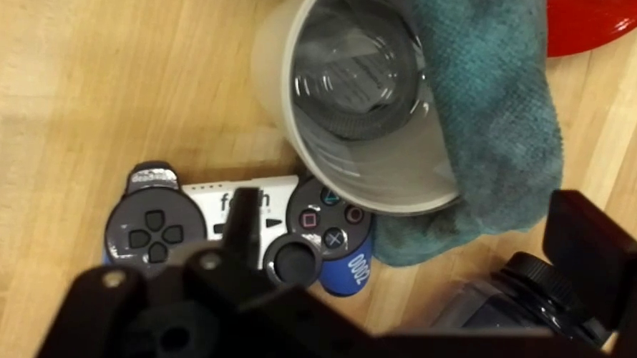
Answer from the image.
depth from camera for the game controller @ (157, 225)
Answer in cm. Approximately 25.2 centimetres
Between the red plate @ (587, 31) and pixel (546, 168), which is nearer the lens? Pixel (546, 168)
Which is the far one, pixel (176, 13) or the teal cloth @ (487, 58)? Pixel (176, 13)
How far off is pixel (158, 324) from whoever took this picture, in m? Approximately 0.110 metres
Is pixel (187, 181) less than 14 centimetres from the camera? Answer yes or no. No
